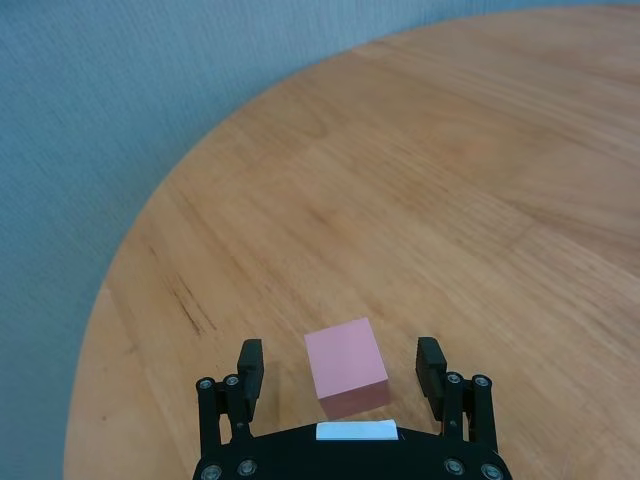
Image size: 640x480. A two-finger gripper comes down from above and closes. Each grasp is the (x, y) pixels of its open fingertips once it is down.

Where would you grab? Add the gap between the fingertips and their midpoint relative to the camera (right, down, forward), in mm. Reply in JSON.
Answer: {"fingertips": [[296, 391], [404, 361]], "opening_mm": 52, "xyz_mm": [16, 62, 184]}

